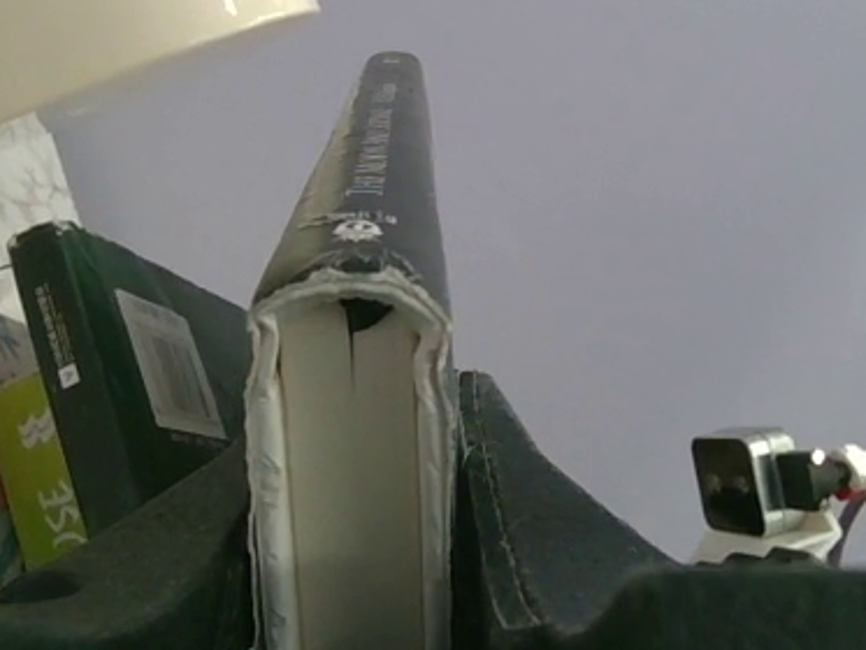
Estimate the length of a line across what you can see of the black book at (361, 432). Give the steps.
True size ≈ 1.6 cm
Endpoints: (248, 438), (457, 428)
Size in the image = sqrt((457 - 248)^2 + (438 - 428)^2) = 209 px
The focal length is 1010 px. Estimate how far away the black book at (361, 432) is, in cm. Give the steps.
Depth = focal length * true size / size in the image = 1010 * 1.6 / 209 = 7.7 cm
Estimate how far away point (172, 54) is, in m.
0.401
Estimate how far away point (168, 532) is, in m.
0.086
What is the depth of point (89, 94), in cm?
41.8
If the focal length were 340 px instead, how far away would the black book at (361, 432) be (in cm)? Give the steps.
Depth = focal length * true size / size in the image = 340 * 1.6 / 209 = 2.6 cm
